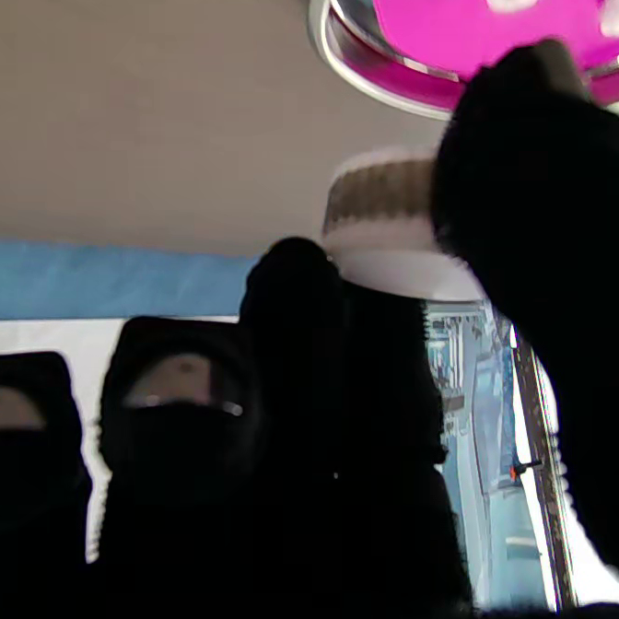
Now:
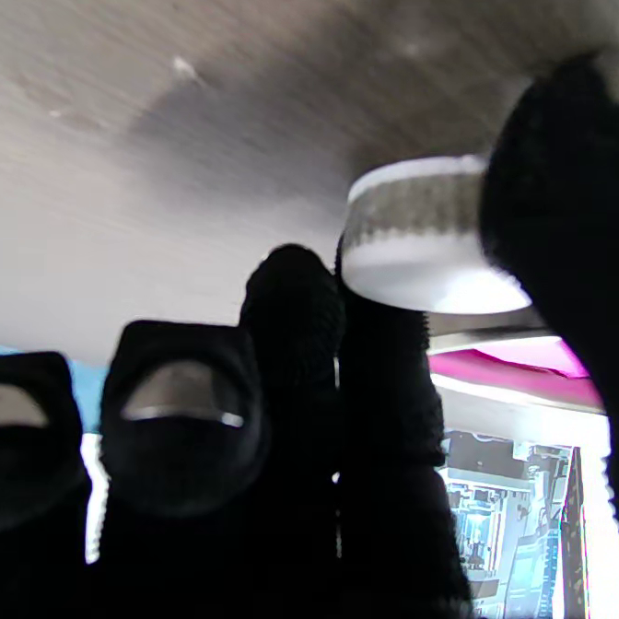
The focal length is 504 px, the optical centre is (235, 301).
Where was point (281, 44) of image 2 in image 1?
out of view
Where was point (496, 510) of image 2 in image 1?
[454, 335]
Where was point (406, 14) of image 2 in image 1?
out of view
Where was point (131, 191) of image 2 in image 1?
out of view
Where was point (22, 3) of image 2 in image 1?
out of view
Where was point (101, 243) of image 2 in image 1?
out of view
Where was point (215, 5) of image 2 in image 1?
out of view
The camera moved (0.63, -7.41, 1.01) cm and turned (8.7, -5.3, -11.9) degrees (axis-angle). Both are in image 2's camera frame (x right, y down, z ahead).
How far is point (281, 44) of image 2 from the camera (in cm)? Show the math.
Same point in image 1: out of view, so can't triangulate
Depth by eye: about 6.7 cm
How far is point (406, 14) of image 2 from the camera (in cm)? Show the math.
Same point in image 1: out of view, so can't triangulate
Depth by eye: about 6.0 cm
